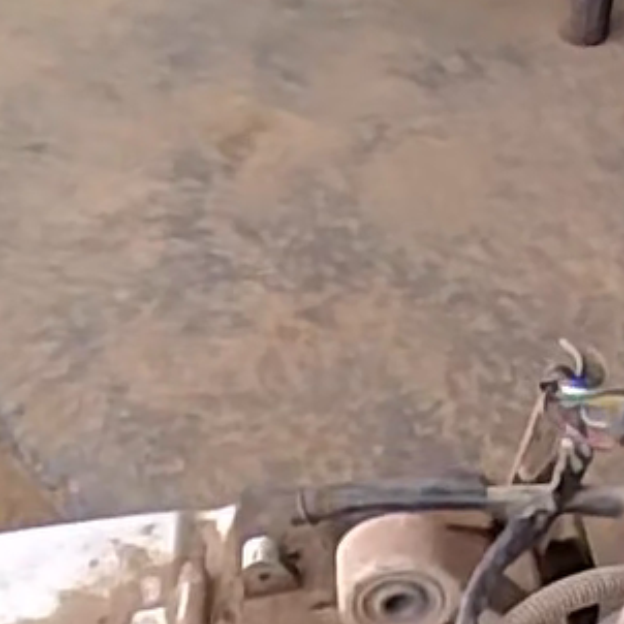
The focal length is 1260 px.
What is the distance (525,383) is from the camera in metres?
0.753

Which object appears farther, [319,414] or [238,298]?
[238,298]

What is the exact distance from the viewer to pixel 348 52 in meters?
1.084

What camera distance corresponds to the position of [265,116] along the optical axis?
103.0cm

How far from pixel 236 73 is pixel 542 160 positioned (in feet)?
0.990

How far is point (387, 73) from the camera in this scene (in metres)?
1.045

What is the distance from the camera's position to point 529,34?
107.1cm

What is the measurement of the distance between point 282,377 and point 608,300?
0.211 metres

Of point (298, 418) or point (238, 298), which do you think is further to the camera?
point (238, 298)

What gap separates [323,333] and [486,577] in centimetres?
40.8

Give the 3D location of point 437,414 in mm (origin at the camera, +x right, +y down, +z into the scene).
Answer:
(73, 59, 740)

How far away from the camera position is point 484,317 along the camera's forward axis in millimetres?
805

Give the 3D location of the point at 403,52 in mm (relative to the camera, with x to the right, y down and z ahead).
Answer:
(78, -221, 1063)

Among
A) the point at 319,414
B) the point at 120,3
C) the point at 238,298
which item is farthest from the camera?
the point at 120,3

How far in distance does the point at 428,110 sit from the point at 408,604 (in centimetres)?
64.2

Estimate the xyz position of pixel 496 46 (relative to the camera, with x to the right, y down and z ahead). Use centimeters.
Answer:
(15.9, -22.8, 106.4)

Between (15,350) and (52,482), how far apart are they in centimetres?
12.0

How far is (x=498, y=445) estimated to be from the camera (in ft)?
2.385

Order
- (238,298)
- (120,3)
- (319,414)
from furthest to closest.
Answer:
(120,3) → (238,298) → (319,414)

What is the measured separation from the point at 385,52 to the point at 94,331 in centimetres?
37.9

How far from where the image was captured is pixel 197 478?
742 millimetres

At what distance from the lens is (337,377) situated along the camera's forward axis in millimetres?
779
